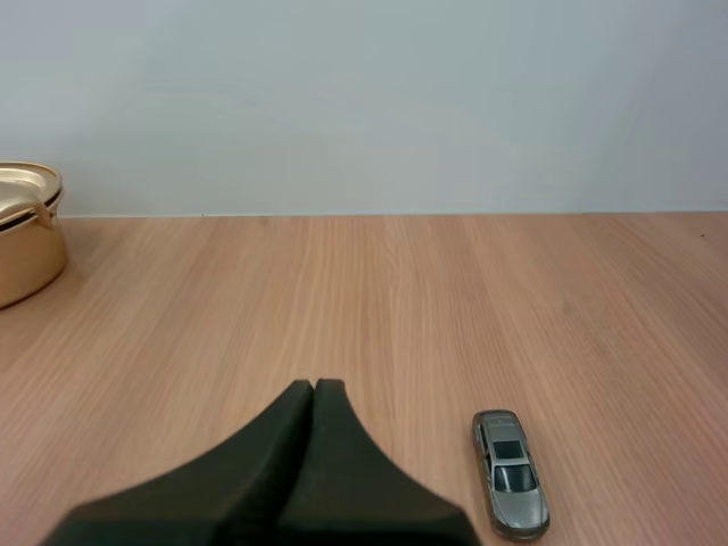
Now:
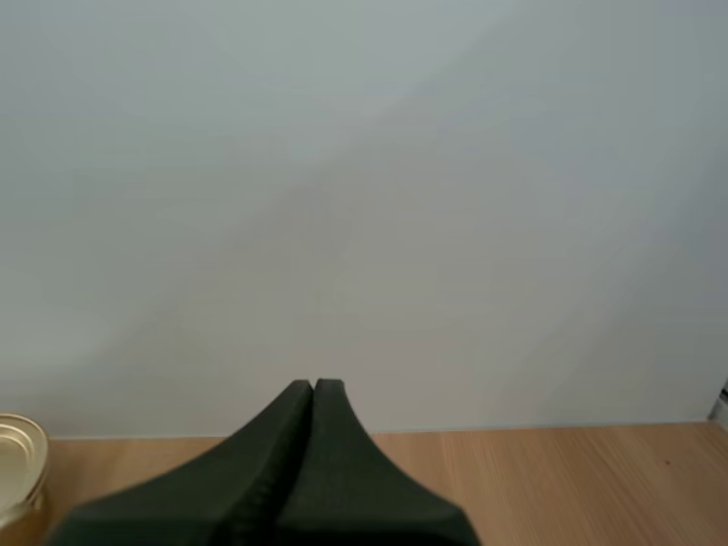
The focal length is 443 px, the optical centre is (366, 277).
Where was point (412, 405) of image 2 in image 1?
[434, 174]
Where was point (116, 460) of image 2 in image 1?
[130, 232]
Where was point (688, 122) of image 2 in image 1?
out of view
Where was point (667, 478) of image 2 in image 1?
[703, 248]
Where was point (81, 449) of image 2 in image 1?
[95, 225]
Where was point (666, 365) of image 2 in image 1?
[714, 131]
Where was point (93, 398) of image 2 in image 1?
[104, 160]
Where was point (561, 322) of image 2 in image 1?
[602, 66]
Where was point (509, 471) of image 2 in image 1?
[534, 242]
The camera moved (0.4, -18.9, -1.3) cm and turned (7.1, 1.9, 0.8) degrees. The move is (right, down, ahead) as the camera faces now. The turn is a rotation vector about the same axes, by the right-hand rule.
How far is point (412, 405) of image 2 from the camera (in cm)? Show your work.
Same point in image 1: (434, 174)
Lens distortion: small
Corrected for the turn = (434, 174) rotated by (-7.1, -1.9, -0.8) degrees = (417, 230)
Disparity in y = 230 - 405 = -175 px
Pixels from centre = 230 - 277 = -47 px
Depth = (focal length * move down - pixels from centre * move ahead) / disparity = (443 * (-18.9) - (-47) * (-1.3)) / (-175) = (-8372.7 - 61.1) / (-175) = -8433.8 / (-175) = 48.2 cm
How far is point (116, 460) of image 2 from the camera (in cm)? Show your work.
Same point in image 1: (130, 232)
Lens distortion: small
Corrected for the turn = (130, 232) rotated by (-7.1, -1.9, -0.8) degrees = (112, 290)
Disparity in y = 290 - 460 = -170 px
Pixels from centre = 290 - 277 = 13 px
Depth = (focal length * move down - pixels from centre * move ahead) / disparity = (443 * (-18.9) - 13 * (-1.3)) / (-170) = (-8372.7 - (-16.9)) / (-170) = -8355.8 / (-170) = 49.2 cm
